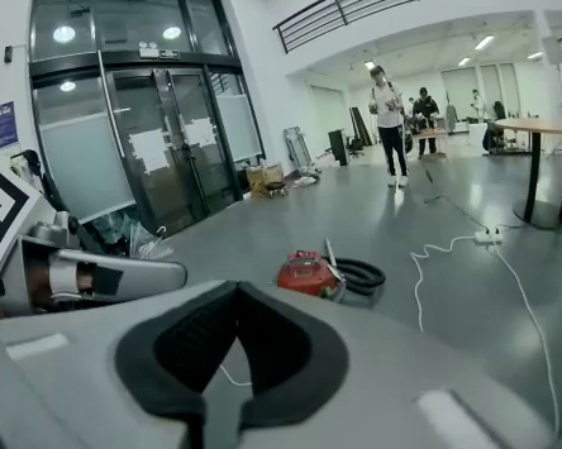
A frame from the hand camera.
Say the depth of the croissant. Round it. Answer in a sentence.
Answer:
I can't spot any croissant.
